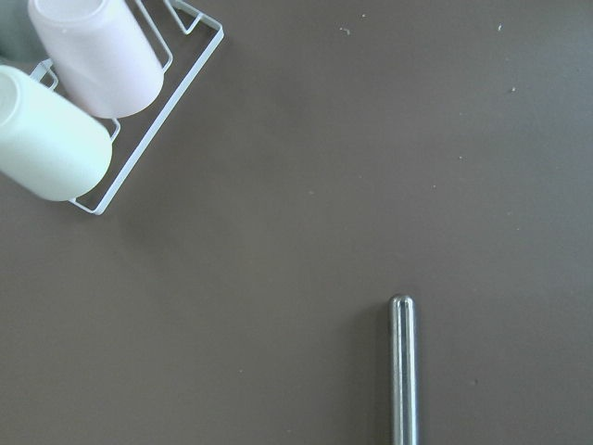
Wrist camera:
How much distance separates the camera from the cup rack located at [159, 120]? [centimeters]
42.6 cm.
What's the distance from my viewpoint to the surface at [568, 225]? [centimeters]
43.2 cm.
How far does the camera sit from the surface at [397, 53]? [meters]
0.451 m.
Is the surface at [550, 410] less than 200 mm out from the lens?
Nope.
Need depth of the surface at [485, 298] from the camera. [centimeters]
41.7 cm.
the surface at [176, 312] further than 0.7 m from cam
Nope.
